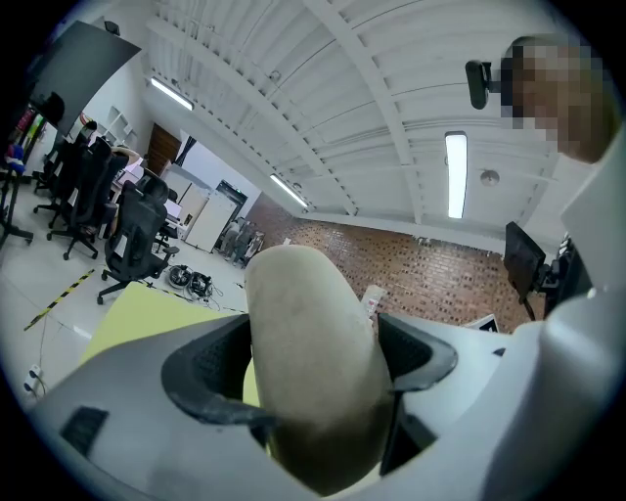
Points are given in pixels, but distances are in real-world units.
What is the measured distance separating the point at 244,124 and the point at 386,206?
3329 mm

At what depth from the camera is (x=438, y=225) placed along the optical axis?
2066mm

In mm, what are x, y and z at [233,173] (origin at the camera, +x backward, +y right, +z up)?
(-5764, -3560, 3235)

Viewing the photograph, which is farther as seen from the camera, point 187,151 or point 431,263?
point 187,151

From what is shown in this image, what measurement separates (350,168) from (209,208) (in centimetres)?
404.9

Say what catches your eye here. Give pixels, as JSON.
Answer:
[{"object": "glasses case", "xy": [307, 323]}]

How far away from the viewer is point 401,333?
7.8 cm

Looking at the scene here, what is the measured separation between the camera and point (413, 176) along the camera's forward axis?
1.679 m

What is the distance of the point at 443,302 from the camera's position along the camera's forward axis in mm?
1610

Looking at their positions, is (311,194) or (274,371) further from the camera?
(311,194)

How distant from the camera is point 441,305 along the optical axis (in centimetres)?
160.9

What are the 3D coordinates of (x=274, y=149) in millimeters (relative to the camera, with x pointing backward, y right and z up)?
(-2747, -814, 2045)

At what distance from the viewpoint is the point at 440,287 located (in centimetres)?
172.3

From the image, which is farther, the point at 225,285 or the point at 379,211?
the point at 379,211

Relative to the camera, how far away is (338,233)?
3.470m

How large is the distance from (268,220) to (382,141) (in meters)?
5.473

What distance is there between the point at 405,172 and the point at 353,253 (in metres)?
1.790

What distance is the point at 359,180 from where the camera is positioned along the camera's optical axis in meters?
2.496
